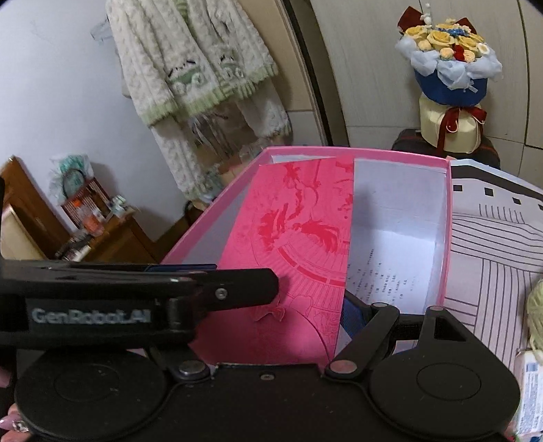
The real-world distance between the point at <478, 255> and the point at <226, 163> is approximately forty-three inches.
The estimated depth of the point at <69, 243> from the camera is thirty-five inches.
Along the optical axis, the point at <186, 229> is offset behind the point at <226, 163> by seventeen inches.
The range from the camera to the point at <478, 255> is nine inches.
